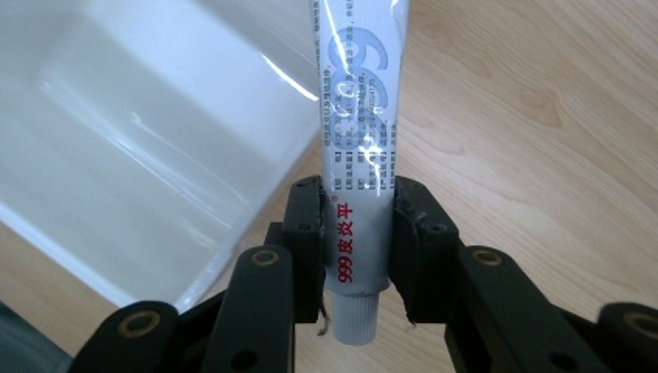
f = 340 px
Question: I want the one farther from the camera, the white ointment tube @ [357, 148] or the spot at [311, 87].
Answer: the spot at [311, 87]

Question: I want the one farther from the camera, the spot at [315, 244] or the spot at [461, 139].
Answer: the spot at [461, 139]

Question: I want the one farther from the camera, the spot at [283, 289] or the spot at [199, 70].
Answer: the spot at [199, 70]

